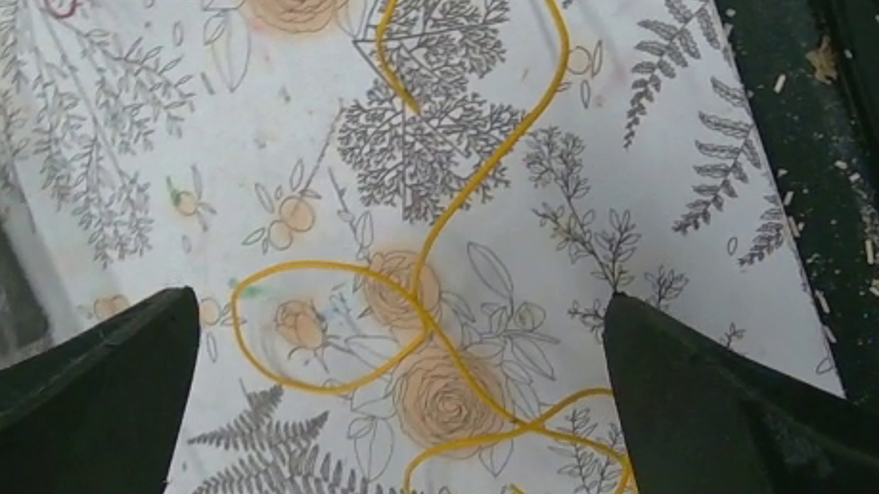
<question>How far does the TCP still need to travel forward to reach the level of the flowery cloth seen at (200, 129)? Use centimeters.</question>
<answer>10.3</answer>
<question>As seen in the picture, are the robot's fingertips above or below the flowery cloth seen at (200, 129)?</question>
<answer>below</answer>
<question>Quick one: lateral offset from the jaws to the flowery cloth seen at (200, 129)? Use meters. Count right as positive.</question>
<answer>-0.069</answer>
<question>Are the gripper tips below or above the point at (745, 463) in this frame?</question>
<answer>above</answer>
